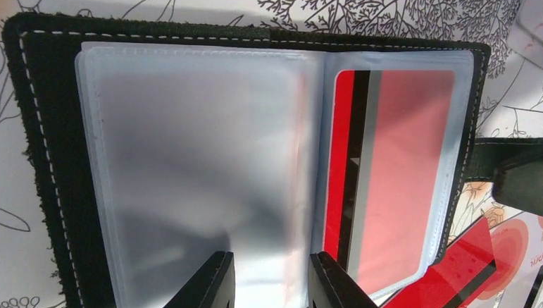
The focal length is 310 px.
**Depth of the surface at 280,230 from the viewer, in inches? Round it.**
4 in

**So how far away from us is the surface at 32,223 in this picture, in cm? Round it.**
8 cm

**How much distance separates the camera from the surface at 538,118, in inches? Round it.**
6 in

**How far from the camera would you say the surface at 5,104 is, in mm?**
67 mm

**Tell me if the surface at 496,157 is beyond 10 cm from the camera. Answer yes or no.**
yes

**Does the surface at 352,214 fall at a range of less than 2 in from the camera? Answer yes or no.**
no

